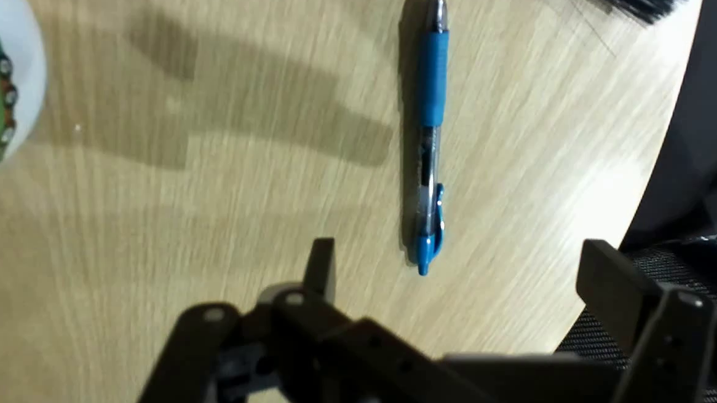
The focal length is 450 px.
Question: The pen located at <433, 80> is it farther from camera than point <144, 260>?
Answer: No

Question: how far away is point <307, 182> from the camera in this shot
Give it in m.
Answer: Around 0.211 m

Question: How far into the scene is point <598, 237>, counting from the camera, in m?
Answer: Around 0.235 m

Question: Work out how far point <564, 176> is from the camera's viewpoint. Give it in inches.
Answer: Around 8.4 in

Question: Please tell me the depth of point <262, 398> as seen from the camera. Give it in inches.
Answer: Around 11.9 in

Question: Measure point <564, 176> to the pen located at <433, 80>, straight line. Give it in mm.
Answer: Around 86 mm

